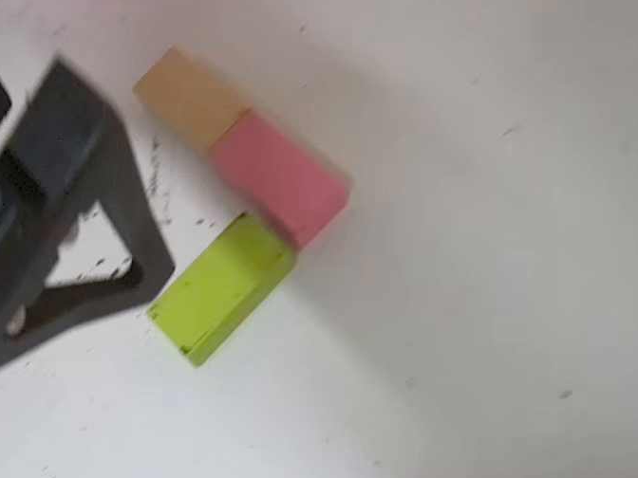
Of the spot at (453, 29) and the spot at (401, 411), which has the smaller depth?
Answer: spot at (401, 411)
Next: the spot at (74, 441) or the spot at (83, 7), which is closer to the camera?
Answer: spot at (74, 441)
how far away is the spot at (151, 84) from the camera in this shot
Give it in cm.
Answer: 32.9
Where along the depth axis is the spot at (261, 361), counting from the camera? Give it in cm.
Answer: 26.6
